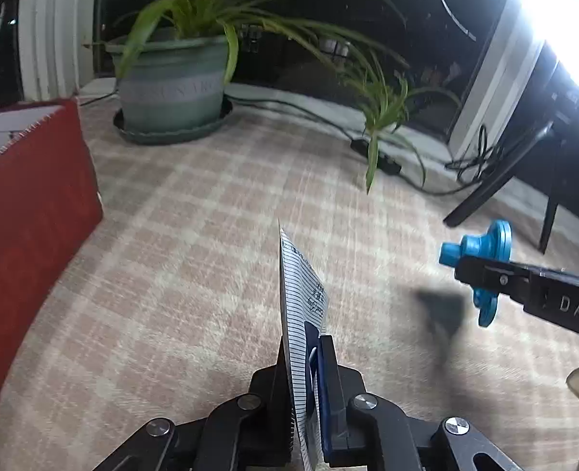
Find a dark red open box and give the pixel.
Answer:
[9,232]

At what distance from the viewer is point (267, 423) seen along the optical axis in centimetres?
6.6

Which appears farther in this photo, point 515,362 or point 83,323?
point 515,362

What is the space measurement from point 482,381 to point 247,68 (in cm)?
46.2

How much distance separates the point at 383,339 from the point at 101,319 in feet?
0.570

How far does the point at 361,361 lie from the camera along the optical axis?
0.512 ft

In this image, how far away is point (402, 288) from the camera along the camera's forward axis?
20.2 centimetres

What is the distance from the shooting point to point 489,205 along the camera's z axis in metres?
0.331

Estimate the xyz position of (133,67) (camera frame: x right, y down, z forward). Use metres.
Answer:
(-0.152, -0.167, 0.226)

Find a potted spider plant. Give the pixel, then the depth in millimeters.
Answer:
(173, 87), 253 millimeters

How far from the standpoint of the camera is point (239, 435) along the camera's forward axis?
5.8 cm

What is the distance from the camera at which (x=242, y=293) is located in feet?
0.586

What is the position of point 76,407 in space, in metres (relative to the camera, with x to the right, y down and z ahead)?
(-0.116, 0.086, 0.107)

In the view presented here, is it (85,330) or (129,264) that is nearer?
(85,330)

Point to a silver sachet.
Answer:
(300, 314)

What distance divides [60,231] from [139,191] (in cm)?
8.8

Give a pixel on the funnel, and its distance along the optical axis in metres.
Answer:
(500, 241), 0.140 metres

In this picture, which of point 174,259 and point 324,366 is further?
point 174,259

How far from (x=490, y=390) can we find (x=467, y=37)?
1.330ft

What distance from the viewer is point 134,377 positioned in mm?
128

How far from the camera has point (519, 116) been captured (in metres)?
0.308
